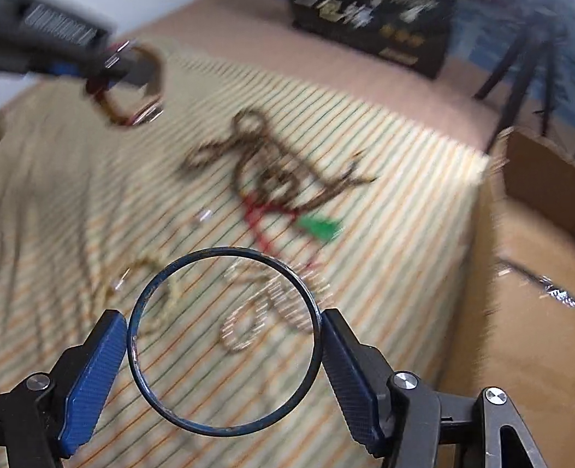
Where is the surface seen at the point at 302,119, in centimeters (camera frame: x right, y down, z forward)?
(1.7, -10.5, 30.0)

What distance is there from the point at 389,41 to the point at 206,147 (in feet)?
0.966

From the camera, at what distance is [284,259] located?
21.4 cm

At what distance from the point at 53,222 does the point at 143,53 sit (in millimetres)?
151

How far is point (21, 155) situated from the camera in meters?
0.255

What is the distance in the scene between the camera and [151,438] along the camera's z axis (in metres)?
0.145

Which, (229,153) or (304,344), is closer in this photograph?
(304,344)

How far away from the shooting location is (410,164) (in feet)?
0.906

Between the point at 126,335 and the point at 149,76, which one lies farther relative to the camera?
the point at 149,76

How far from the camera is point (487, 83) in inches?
13.81

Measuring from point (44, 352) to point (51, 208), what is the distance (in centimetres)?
12.3

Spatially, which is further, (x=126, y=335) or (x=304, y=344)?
(x=304, y=344)

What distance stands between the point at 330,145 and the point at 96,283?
0.705 feet

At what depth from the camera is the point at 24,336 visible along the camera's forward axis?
165 mm

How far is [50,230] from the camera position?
8.35 inches

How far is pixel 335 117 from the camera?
0.306 metres

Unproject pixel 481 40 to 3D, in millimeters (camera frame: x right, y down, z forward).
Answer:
(465, -418, 576)
